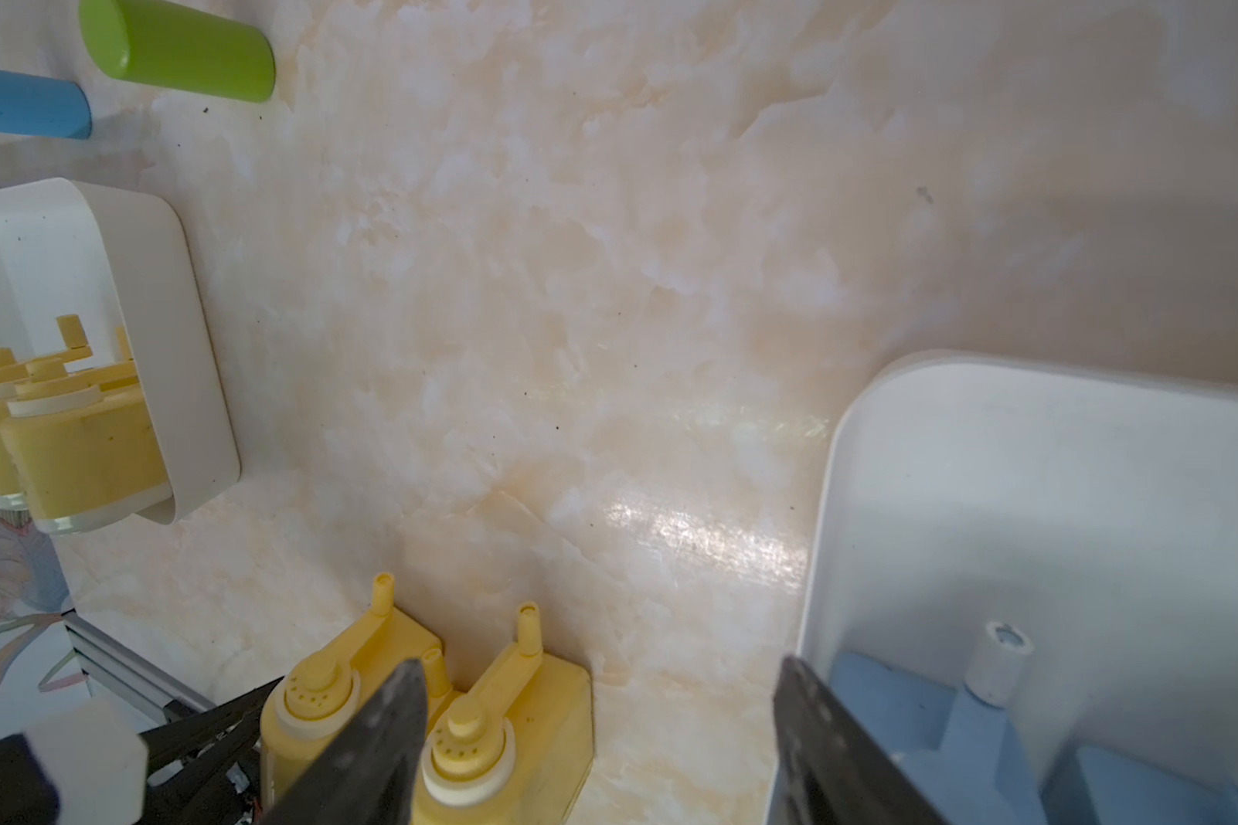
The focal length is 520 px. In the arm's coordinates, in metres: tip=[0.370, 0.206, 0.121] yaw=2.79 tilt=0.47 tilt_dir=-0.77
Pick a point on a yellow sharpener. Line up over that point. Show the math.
Yellow sharpener: at (335, 679)
Where the gripper would land: (730, 471)
Gap right in the picture ≈ -0.157 m
Gap up in the picture ≈ -0.101 m
Picture right, in the arm's axes = (cos(yaw), sin(yaw)) = (cos(2.79), sin(2.79)) = (-0.939, 0.344)
Picture up, in the arm's axes = (-sin(yaw), cos(yaw)) = (-0.344, -0.939)
Move = gap right · picture right + gap up · picture up = -0.157 · (-0.939, 0.344) + (-0.101) · (-0.344, -0.939) = (0.182, 0.041) m
New position = tip + move = (0.370, 0.206) + (0.182, 0.041) = (0.552, 0.247) m
Distance to move = √(0.182² + 0.041²) = 0.187 m
Lined up to begin with (within 0.02 m)? 0.187 ≥ 0.02, so no
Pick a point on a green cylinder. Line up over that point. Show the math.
Green cylinder: at (155, 42)
Where the gripper would land: (730, 471)
Gap right in the picture ≈ -0.214 m
Gap up in the picture ≈ 0.142 m
Picture right, in the arm's axes = (cos(yaw), sin(yaw)) = (cos(2.79), sin(2.79)) = (-0.939, 0.344)
Picture up, in the arm's axes = (-sin(yaw), cos(yaw)) = (-0.344, -0.939)
Move = gap right · picture right + gap up · picture up = -0.214 · (-0.939, 0.344) + 0.142 · (-0.344, -0.939) = (0.152, -0.207) m
New position = tip + move = (0.370, 0.206) + (0.152, -0.207) = (0.522, -0.001) m
Distance to move = √(0.152² + (-0.207)²) = 0.257 m
Lined up to begin with (within 0.02 m)? 0.257 ≥ 0.02, so no
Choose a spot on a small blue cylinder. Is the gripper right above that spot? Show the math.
Small blue cylinder: at (42, 106)
Where the gripper would land: (730, 471)
Gap right in the picture ≈ -0.385 m
Gap up in the picture ≈ 0.142 m
Picture right, in the arm's axes = (cos(yaw), sin(yaw)) = (cos(2.79), sin(2.79)) = (-0.939, 0.344)
Picture up, in the arm's axes = (-sin(yaw), cos(yaw)) = (-0.344, -0.939)
Move = gap right · picture right + gap up · picture up = -0.385 · (-0.939, 0.344) + 0.142 · (-0.344, -0.939) = (0.313, -0.266) m
New position = tip + move = (0.370, 0.206) + (0.313, -0.266) = (0.683, -0.060) m
Distance to move = √(0.313² + (-0.266)²) = 0.411 m
Lined up (within 0.02 m)? 0.411 ≥ 0.02, so no
